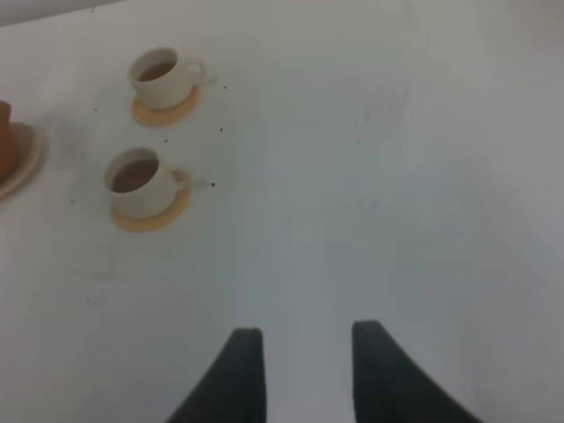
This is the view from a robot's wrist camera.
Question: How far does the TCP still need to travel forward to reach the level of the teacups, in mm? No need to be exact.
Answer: Around 373 mm forward.

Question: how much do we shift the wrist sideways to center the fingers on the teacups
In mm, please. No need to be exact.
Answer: About 136 mm to the left, I think.

